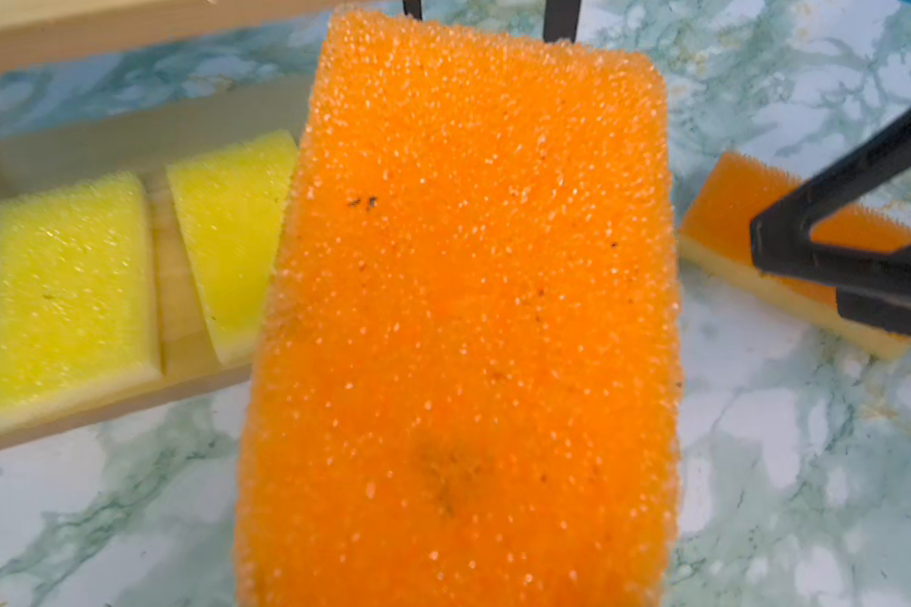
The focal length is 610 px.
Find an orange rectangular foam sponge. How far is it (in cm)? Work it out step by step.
Position in the image: (458, 469)
Edge pixels: (251, 395), (675, 432)
Size in the image = √((675 − 251)² + (432 − 395)²) = 426 px
True size ≈ 6.2 cm
Distance from the camera = focal length × true size ÷ size in the image = 610 × 6.2 ÷ 426 = 8.9 cm
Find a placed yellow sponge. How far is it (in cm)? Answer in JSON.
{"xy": [72, 329], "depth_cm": 26.8}
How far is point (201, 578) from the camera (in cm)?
24.0
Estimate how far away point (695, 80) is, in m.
0.419
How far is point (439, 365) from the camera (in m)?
0.092
